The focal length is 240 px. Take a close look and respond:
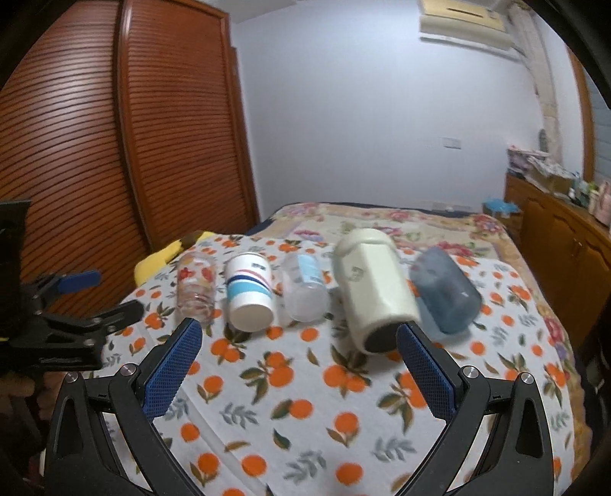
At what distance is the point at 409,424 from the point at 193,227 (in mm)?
1047

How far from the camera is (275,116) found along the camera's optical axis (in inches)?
77.18

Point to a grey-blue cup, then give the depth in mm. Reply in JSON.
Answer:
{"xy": [445, 290], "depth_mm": 220}

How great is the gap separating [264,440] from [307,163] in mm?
2200

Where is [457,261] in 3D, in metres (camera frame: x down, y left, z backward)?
(0.015, -0.278, -0.347)

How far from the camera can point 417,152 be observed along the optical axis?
1.71 metres

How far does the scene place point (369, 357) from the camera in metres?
0.22

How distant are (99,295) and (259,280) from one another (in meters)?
0.73

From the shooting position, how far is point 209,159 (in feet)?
3.35

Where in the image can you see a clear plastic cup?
(306,286)

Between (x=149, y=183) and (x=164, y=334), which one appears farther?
(x=149, y=183)

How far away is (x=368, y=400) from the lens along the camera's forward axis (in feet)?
0.58

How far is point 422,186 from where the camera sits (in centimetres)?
183.6

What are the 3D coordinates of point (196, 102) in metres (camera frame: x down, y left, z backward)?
(-0.706, 0.485, -0.859)

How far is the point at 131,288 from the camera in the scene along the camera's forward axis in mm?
722

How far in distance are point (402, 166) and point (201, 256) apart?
6.477 feet

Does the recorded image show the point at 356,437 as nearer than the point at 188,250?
Yes

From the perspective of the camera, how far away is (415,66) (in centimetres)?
132.0

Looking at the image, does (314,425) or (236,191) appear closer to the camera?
(314,425)

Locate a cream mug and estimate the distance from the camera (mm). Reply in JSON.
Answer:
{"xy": [376, 288], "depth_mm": 210}
